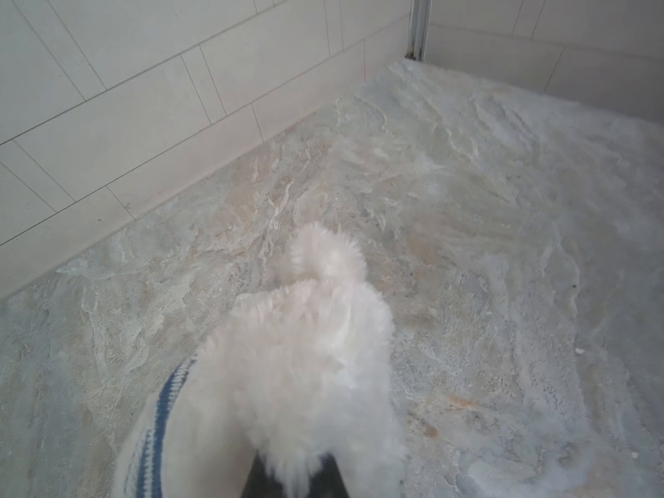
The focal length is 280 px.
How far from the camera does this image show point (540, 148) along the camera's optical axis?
1.629 feet

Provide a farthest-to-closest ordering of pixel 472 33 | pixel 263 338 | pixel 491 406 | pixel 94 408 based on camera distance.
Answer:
1. pixel 472 33
2. pixel 94 408
3. pixel 491 406
4. pixel 263 338

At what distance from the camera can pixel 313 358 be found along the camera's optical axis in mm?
77

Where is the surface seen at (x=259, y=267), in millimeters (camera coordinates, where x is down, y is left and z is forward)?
(28, 115, 416)

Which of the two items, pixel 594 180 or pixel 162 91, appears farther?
pixel 162 91

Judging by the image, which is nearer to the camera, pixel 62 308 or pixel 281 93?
pixel 62 308

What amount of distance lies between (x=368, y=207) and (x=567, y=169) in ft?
0.937

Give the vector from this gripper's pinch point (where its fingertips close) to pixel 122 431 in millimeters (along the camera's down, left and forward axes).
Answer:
(149, 237, 201)

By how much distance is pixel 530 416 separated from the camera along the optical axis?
0.280 m

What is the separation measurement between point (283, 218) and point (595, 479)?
43.6 centimetres

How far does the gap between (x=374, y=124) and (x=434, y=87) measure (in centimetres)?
16.2

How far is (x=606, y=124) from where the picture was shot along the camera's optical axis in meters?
0.512

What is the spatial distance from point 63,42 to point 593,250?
2.470 feet

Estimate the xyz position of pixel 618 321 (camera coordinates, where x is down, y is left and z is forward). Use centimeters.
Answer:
(7.1, -28.9, 32.8)

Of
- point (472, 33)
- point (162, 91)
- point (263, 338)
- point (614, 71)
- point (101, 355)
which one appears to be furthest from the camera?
point (472, 33)

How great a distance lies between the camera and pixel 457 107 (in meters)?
0.598

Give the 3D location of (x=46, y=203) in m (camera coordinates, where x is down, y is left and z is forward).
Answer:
(-0.078, 0.517, 0.438)

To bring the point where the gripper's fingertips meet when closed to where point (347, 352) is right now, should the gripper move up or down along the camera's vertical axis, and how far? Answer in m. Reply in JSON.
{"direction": "up", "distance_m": 0.027}

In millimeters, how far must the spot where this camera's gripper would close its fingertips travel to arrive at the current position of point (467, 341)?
288

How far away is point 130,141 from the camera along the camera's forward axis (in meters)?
0.481

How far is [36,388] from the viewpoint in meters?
0.330

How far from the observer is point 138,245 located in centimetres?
47.8

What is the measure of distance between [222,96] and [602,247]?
24.98 inches

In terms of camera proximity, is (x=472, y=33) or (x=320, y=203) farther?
(x=472, y=33)

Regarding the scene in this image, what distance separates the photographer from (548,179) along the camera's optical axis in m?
0.457

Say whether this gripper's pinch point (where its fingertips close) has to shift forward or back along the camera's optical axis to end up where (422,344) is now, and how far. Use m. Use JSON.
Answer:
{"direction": "forward", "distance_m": 0.236}

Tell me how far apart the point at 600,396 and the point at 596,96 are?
0.535 m
